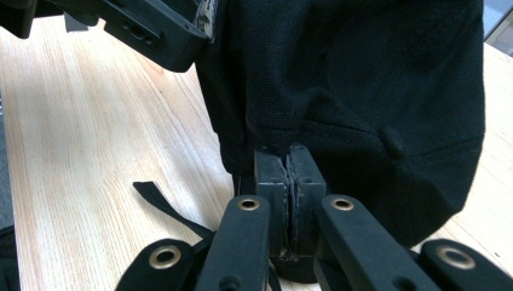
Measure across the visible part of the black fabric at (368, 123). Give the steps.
Physical size ≈ 12.2 cm
Edge pixels: (212, 123), (483, 123)
Apparent size = 483 − 212 = 271 px
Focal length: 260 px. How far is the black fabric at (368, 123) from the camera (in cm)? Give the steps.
Distance = focal length × physical size ÷ apparent size = 260 × 12.2 ÷ 271 = 11.7 cm
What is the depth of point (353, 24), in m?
0.119
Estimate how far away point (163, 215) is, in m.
0.170
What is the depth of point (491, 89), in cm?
32.2
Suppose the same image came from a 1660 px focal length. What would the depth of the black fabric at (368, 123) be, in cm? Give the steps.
Distance = focal length × physical size ÷ apparent size = 1660 × 12.2 ÷ 271 = 74.7 cm
